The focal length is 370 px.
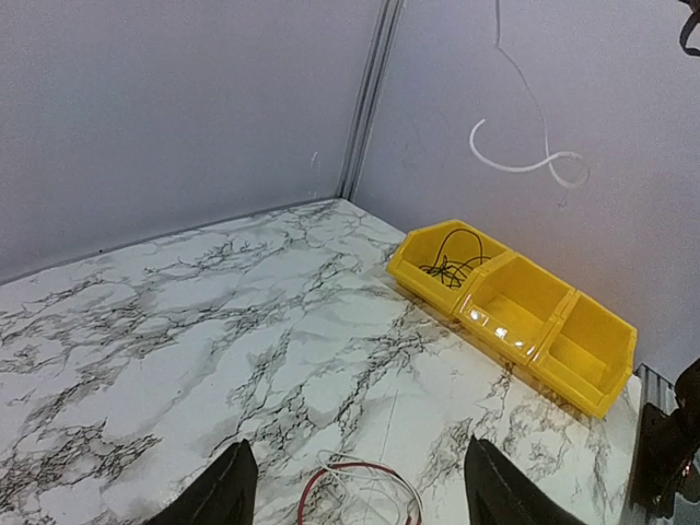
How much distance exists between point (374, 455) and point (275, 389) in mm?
115

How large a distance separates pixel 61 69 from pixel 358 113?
0.583 m

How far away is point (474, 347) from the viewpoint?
1.526 ft

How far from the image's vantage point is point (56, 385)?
266mm

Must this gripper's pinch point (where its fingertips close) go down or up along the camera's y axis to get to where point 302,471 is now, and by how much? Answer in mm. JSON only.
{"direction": "down", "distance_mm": 116}

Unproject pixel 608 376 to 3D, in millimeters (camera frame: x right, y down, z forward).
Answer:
(353, 150, 422)

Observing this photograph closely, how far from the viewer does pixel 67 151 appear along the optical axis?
370 mm

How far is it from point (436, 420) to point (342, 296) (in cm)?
21.3

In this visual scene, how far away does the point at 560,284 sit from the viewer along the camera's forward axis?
0.513 meters

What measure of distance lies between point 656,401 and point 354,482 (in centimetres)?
51.5

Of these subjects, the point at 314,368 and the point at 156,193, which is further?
the point at 156,193

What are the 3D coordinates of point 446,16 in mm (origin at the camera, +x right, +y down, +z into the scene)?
(173, -488, 584)

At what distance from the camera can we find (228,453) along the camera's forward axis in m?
0.082

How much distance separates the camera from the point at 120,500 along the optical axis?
8.15 inches

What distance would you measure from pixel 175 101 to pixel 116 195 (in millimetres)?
163

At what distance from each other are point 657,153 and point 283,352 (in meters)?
0.611

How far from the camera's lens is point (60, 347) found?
30.3cm

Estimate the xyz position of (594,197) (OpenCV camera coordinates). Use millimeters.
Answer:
(390, -120, 515)

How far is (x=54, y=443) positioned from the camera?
0.722 feet

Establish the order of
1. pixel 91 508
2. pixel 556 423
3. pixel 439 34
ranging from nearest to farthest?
pixel 91 508
pixel 556 423
pixel 439 34

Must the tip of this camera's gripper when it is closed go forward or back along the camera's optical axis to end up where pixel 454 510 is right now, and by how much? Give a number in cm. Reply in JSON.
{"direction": "forward", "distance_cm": 17.4}

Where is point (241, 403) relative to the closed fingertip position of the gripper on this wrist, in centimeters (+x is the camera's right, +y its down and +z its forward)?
(-11.0, 7.2, 22.8)

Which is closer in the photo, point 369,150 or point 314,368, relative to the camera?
point 314,368

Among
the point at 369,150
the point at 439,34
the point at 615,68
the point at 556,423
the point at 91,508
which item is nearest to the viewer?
the point at 91,508

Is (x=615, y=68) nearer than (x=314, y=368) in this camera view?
No

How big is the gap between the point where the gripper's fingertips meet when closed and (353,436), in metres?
0.247

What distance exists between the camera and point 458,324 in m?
0.502
